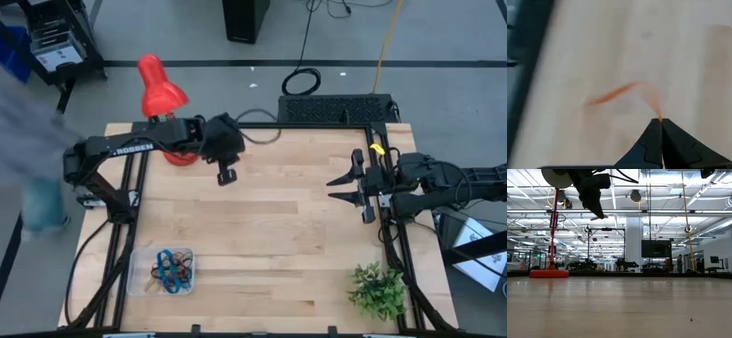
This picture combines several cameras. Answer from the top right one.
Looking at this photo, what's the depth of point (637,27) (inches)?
It's 13.7 in away.
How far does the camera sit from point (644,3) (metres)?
Estimated at 0.358 m.
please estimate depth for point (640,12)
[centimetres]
Depth: 35.5 cm.
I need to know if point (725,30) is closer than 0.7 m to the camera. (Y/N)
Y
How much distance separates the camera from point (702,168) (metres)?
It's about 0.047 m away.
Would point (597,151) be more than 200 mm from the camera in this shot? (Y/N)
Y
